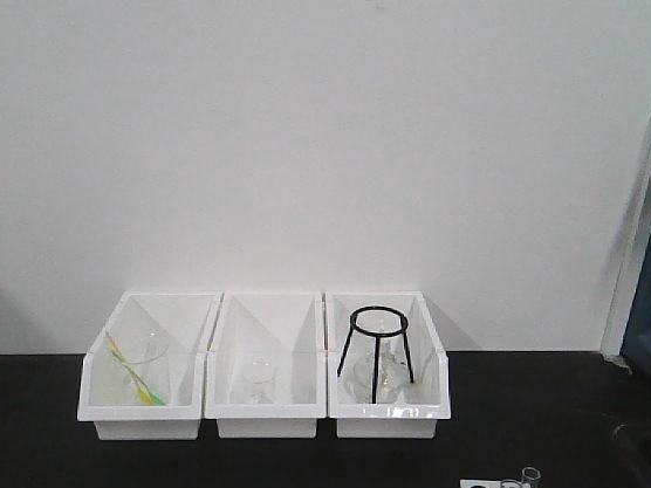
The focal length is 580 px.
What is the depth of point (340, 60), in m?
0.774
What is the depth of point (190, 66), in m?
0.780
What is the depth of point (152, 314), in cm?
91.4
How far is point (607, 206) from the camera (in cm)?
86.4
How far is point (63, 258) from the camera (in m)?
0.894
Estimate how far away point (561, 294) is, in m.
0.929
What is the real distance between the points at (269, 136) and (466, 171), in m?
0.290
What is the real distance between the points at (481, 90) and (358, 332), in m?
0.403
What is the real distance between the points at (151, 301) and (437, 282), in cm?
45.1
